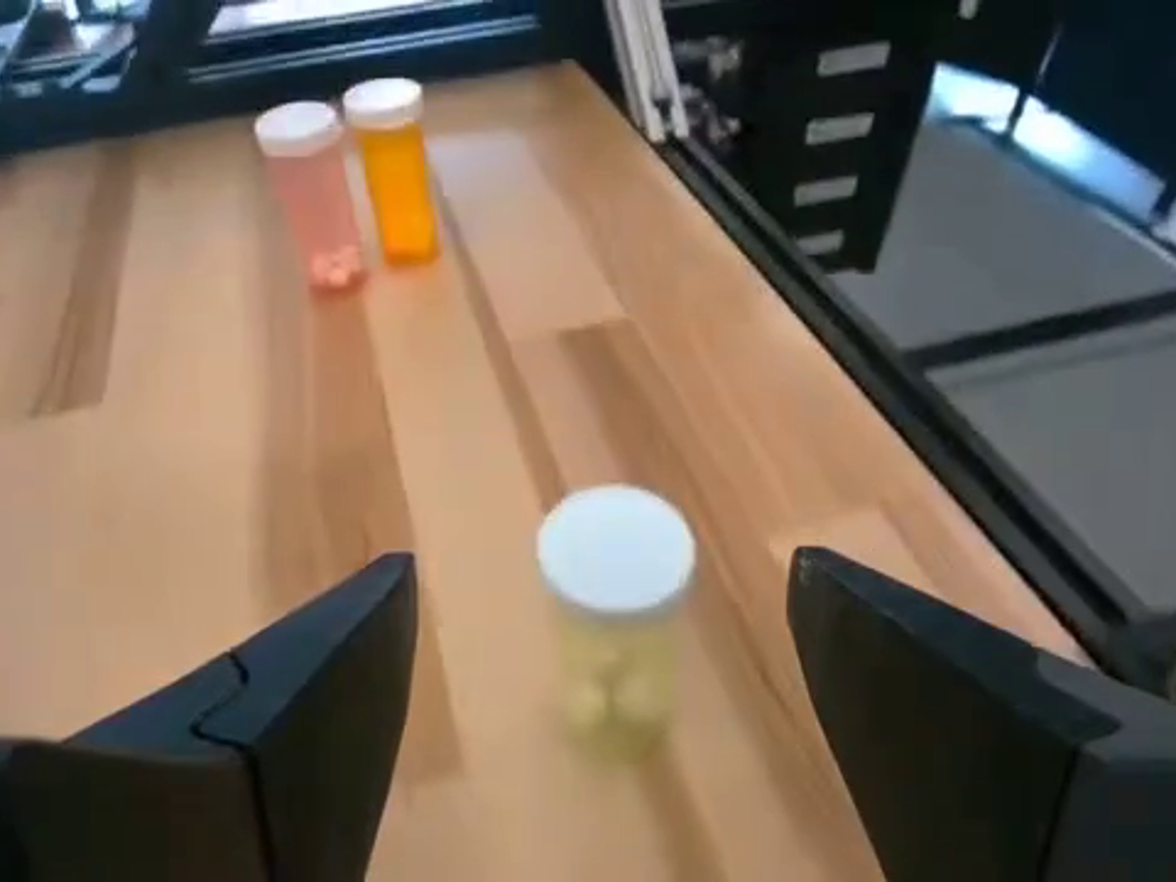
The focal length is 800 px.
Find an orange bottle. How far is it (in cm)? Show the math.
Location: (390, 170)
Opposite edges: (379, 79), (404, 263)
Apparent size = √((404 − 379)² + (263 − 79)²) = 186 px
True size ≈ 6.4 cm
Depth = focal length × true size / apparent size = 800 × 6.4 / 186 = 27.5 cm
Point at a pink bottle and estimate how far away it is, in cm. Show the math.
Location: (307, 199)
Opposite edges: (292, 104), (340, 287)
Apparent size = √((340 − 292)² + (287 − 104)²) = 189 px
True size ≈ 6.3 cm
Depth = focal length × true size / apparent size = 800 × 6.3 / 189 = 26.7 cm
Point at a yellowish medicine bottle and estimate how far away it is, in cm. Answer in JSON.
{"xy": [613, 611], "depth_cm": 12.3}
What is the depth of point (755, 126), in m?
0.490
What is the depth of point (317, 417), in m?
0.244
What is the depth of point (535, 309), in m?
0.278
